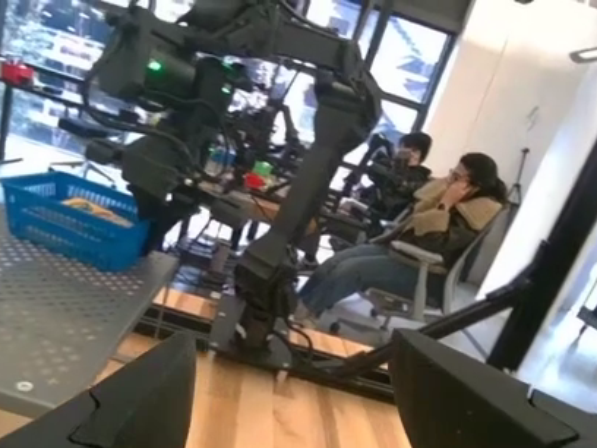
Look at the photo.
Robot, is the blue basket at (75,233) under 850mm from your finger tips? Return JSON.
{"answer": true}
